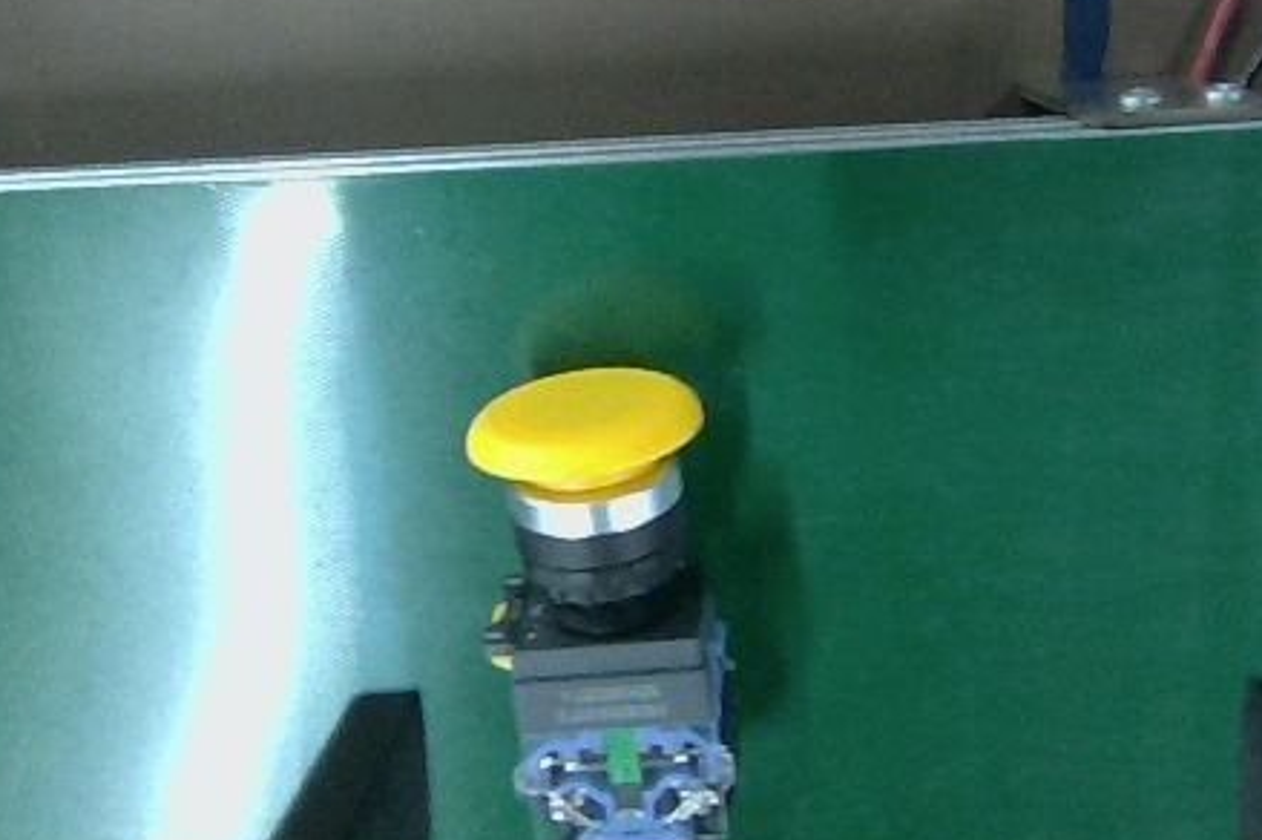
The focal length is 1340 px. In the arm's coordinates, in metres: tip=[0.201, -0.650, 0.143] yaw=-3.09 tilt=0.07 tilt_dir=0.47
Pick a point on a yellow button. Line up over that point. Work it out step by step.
Yellow button: pixel (602, 637)
Where the gripper would land: (823, 484)
Offset right in the picture ≈ -0.037 m
Offset up in the picture ≈ -0.017 m
Picture right, in the arm's axes = (cos(yaw), sin(yaw)) = (cos(-3.09), sin(-3.09)) = (-0.999, -0.052)
Picture up, in the arm's axes = (-sin(yaw), cos(yaw)) = (0.052, -0.999)
Move = offset right × picture right + offset up × picture up = -0.037 × (-0.999, -0.052) + (-0.017) × (0.052, -0.999) = (0.036, 0.019) m
Goal = tip + move = (0.201, -0.650) + (0.036, 0.019) = (0.237, -0.631) m
Distance to move = √(0.036² + 0.019²) = 0.041 m
Lined up before the move (within 0.02 m)? 0.041 ≥ 0.02, so no
